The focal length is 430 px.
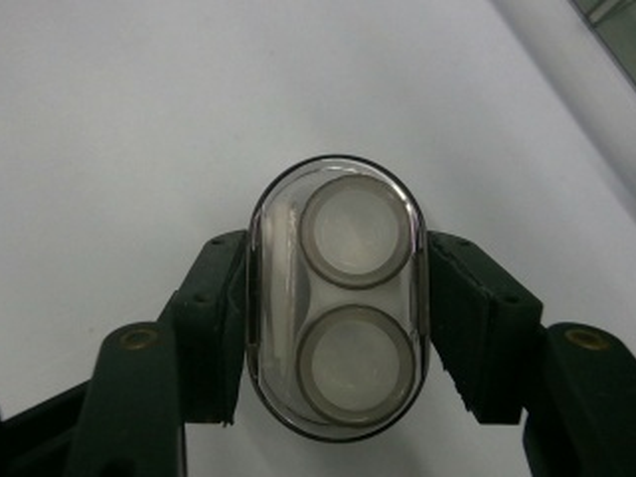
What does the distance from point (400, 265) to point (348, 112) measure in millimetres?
69

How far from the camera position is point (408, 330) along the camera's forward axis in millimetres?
85

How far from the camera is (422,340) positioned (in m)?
0.09

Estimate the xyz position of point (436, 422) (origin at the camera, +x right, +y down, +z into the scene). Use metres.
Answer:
(0.034, 0.053, 0.127)

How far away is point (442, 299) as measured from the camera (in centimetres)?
8.4

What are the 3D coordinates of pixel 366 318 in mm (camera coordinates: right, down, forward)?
(9, 15, 81)

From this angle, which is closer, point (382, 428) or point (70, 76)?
point (382, 428)

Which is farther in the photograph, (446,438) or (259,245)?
(446,438)

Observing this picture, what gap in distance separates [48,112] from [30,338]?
0.236ft

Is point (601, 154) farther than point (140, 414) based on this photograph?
Yes

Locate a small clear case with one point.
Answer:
[336,299]

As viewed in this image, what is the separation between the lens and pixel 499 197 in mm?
134

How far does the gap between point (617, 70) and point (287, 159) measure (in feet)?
0.35

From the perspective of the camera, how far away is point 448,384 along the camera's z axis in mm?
128

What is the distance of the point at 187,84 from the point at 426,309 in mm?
102

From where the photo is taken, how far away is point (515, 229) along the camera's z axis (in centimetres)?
13.3

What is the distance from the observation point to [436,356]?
129mm

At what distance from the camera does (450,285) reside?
3.20 inches
